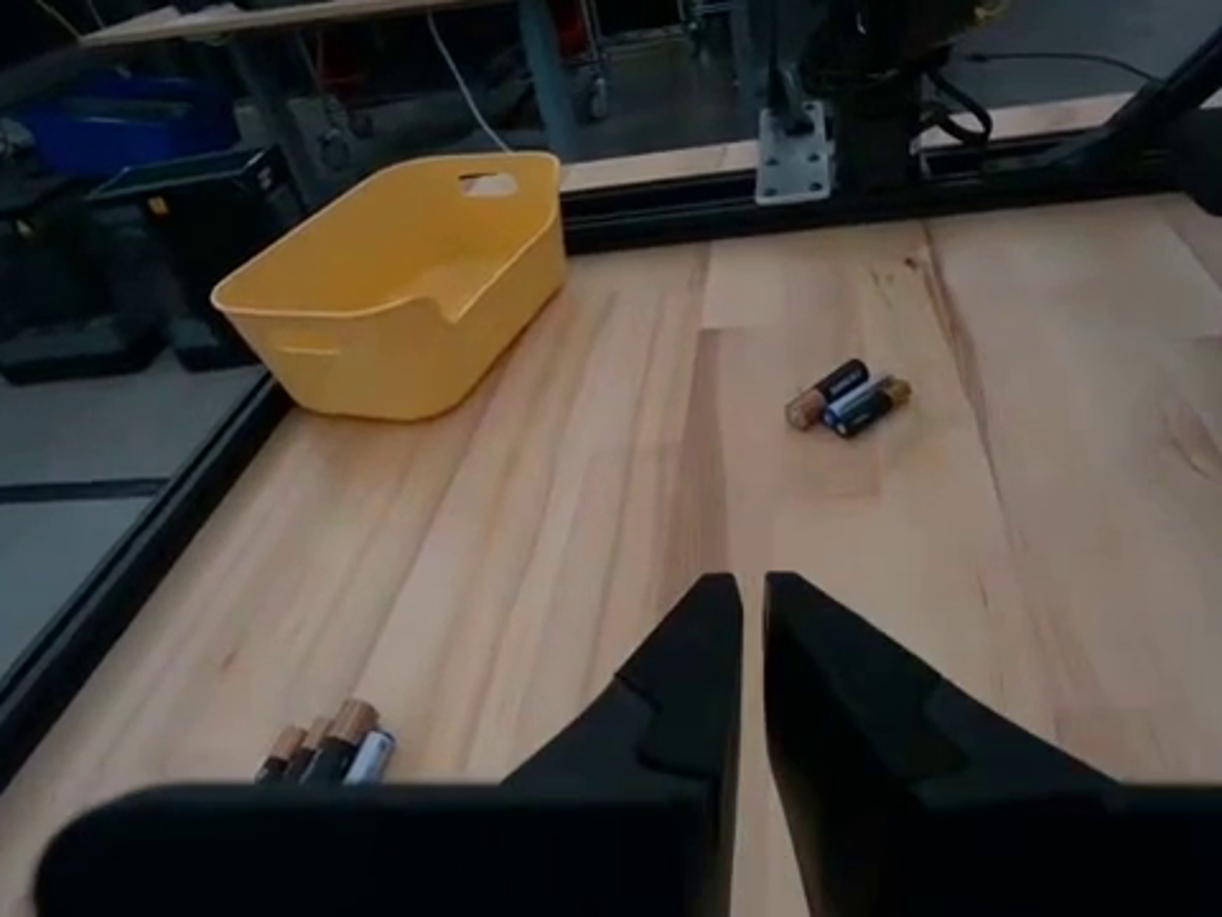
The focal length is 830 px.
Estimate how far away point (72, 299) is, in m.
2.321
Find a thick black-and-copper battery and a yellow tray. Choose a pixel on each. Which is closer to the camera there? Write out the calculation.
Thick black-and-copper battery: pixel (360, 717), depth: about 29.9 cm
Yellow tray: pixel (360, 276), depth: about 54.2 cm
Compare the depths: 29.9 < 54.2
Closer: thick black-and-copper battery
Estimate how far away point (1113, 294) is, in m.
0.440
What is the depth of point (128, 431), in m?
2.140
